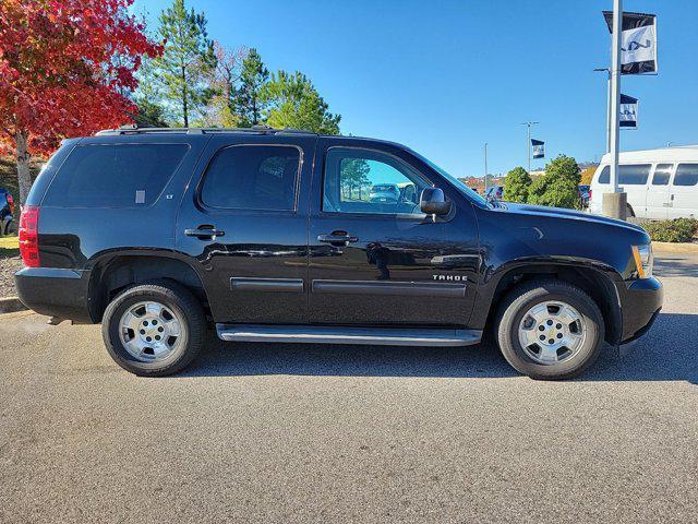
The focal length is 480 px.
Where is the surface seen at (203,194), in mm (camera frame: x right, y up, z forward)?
(-1177, 542, 3865)

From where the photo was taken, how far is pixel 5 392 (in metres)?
3.61

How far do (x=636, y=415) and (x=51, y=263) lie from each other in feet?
14.8

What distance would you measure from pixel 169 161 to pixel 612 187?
9828mm

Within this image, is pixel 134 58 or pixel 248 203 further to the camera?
pixel 134 58

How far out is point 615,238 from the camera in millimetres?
3670

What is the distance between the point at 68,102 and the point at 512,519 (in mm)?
7887

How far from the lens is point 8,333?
195 inches

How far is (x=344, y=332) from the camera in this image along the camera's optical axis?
3848 mm

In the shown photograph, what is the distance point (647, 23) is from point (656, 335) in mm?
8194

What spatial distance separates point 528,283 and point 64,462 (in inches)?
133

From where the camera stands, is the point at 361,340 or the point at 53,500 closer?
the point at 53,500

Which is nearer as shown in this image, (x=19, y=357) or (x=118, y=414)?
(x=118, y=414)

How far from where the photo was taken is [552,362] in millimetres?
3754

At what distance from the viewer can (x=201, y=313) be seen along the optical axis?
13.0 ft

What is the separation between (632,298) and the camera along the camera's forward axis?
3668 millimetres

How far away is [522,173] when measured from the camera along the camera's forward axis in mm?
18672

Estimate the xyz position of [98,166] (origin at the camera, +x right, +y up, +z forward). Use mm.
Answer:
(-2065, 787, 3945)

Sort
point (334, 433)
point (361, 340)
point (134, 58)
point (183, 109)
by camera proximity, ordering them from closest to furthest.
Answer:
point (334, 433) → point (361, 340) → point (134, 58) → point (183, 109)

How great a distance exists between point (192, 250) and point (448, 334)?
214 cm

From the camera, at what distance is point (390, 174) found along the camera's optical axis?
393cm

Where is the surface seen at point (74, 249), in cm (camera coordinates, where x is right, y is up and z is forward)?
(-221, 10, 385)

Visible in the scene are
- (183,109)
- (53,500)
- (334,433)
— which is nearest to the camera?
(53,500)
